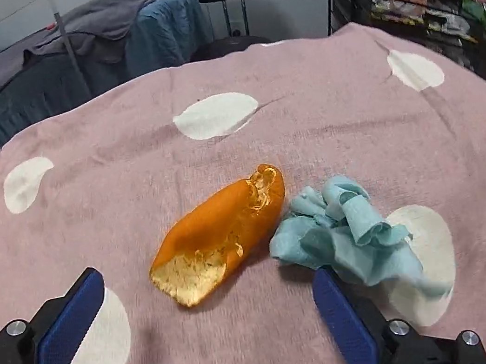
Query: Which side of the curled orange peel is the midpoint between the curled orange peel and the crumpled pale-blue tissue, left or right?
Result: right
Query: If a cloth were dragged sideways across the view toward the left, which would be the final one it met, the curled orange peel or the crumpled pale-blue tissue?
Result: the curled orange peel
